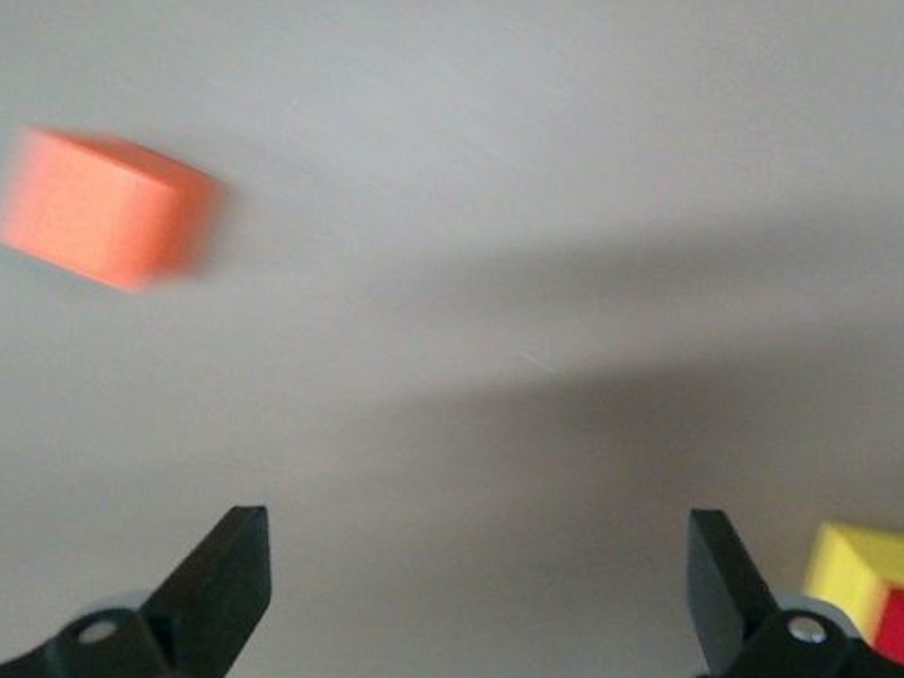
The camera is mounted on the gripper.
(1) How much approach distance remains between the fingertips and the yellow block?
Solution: ~0.142 meters
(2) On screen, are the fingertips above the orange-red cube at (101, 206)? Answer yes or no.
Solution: No
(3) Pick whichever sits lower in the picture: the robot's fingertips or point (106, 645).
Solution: Point (106, 645)
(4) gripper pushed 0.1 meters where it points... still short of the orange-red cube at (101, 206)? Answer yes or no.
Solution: Yes
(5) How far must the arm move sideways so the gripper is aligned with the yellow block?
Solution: Right 0.157 meters
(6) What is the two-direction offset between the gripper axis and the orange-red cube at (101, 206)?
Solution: Left 0.162 meters, up 0.071 meters
